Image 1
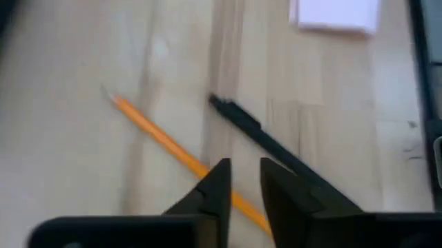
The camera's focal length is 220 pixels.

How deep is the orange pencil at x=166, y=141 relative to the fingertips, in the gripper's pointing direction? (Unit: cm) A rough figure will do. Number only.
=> 4
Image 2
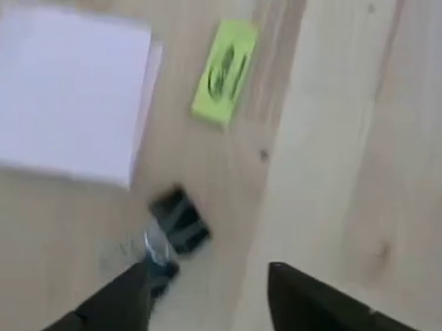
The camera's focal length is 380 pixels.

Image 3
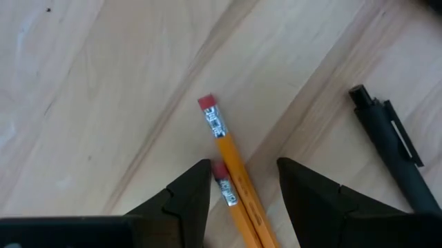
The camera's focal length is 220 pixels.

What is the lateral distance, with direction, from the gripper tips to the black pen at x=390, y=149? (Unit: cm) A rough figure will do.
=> 6 right
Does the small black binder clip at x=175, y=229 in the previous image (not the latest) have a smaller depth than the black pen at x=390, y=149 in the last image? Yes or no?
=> No.
